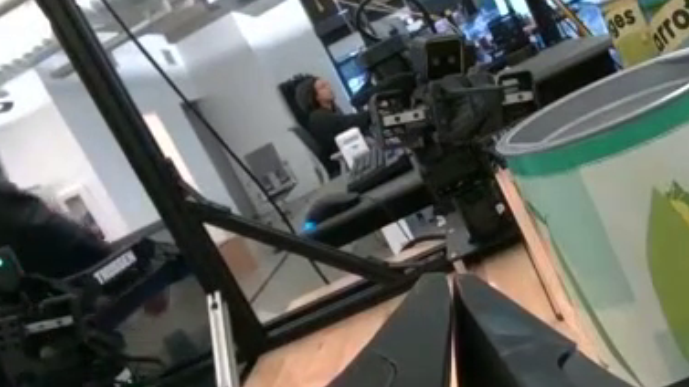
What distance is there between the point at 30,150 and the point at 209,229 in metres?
4.363

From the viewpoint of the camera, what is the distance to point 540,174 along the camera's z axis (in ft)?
0.457

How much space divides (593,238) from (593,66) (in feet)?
3.399

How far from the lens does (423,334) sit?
78mm

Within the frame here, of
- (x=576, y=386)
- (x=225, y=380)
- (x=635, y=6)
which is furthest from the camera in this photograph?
(x=225, y=380)

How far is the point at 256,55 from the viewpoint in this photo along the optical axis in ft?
16.612

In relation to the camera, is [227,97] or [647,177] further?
[227,97]

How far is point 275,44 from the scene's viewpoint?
505.0 centimetres

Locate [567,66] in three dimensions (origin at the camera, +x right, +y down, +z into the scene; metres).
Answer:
(0.423, -0.240, 1.085)

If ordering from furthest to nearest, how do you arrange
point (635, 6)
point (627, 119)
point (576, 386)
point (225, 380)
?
point (225, 380) > point (635, 6) > point (627, 119) > point (576, 386)

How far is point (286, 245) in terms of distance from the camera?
81.1 centimetres

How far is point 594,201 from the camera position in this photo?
0.131 meters

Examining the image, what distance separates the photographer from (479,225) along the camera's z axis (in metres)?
0.761

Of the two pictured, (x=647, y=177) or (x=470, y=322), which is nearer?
(x=470, y=322)

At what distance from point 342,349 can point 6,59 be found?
440.3 cm

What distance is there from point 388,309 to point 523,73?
13.27 inches

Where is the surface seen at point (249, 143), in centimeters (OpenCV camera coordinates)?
(-79.9, -43.0, 518.9)

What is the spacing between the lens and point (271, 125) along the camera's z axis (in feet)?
16.949

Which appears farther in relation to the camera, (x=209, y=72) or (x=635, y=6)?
(x=209, y=72)

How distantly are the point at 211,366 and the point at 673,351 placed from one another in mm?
799

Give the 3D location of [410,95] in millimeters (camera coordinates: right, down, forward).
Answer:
(70, -102, 616)

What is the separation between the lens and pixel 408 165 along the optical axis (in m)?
1.250

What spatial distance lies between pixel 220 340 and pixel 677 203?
0.719 metres
